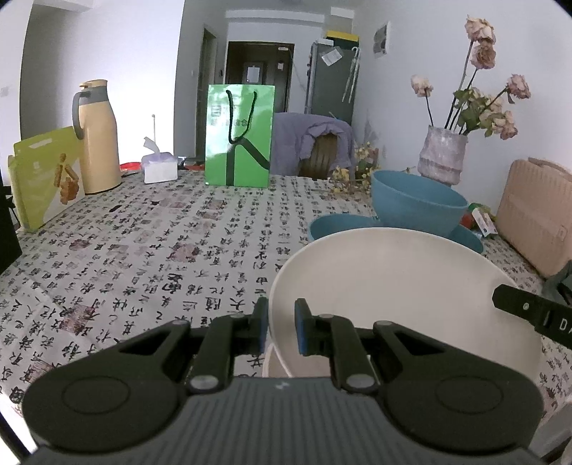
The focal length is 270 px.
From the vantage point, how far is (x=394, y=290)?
0.732 feet

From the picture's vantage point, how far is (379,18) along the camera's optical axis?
6.166ft

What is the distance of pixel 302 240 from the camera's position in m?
0.476

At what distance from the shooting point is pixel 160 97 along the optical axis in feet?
7.993

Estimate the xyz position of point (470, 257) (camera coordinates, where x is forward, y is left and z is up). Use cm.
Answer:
(19.7, -16.8, -1.7)

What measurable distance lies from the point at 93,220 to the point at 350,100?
10.480ft

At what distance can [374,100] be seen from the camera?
2.230 m

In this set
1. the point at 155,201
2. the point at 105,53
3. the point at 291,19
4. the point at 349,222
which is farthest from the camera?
the point at 291,19

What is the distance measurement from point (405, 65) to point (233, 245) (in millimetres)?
1933

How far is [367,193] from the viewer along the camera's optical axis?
0.739m

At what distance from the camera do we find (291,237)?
48.3 centimetres

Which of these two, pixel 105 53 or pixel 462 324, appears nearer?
pixel 462 324

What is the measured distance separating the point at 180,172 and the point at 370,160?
70.60 inches

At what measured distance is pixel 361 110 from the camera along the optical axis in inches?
103.28

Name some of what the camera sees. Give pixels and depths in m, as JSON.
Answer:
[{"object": "table", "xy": [143, 250], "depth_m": 0.397}]

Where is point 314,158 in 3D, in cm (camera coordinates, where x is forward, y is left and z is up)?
(131.3, -15.8, 40.5)

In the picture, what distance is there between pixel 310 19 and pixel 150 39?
2.899m

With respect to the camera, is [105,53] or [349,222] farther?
[105,53]
